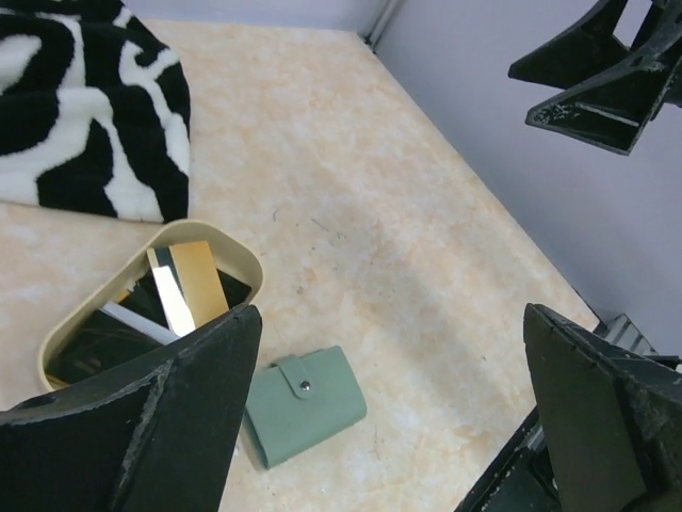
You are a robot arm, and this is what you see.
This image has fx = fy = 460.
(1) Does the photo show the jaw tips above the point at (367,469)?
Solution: yes
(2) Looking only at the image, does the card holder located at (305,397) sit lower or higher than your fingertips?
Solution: lower
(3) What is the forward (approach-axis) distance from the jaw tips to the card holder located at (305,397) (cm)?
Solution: 8.4 cm
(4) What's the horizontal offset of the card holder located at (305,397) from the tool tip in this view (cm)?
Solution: left 7.5 cm
